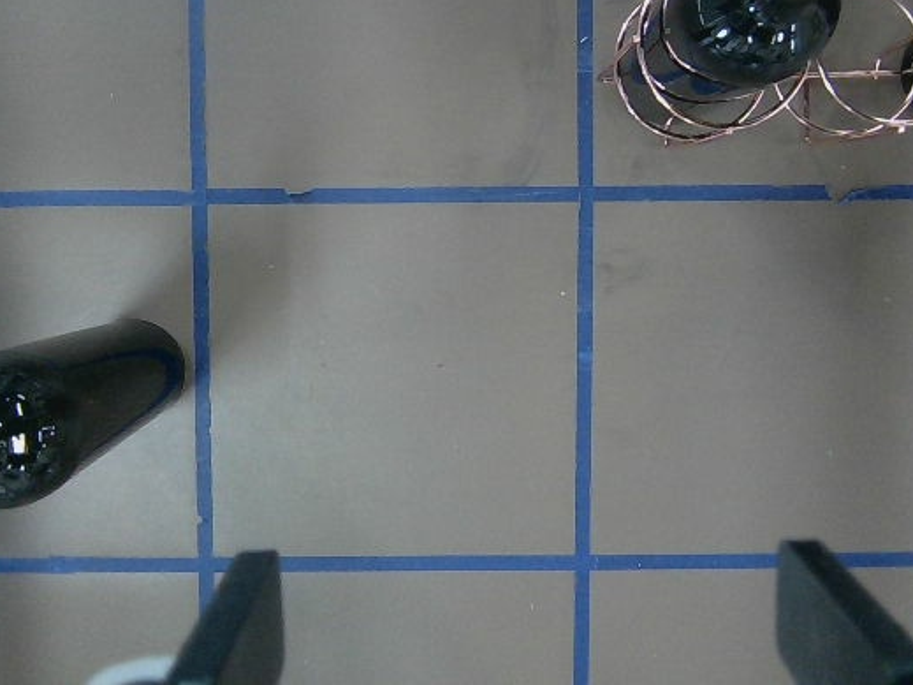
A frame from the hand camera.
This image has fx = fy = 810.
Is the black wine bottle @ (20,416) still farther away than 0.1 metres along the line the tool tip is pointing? Yes
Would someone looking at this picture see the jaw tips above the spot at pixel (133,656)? Yes
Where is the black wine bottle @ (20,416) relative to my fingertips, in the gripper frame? Left by 0.208 metres, down by 0.027 metres, forward by 0.197 metres
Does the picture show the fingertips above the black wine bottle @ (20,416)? No
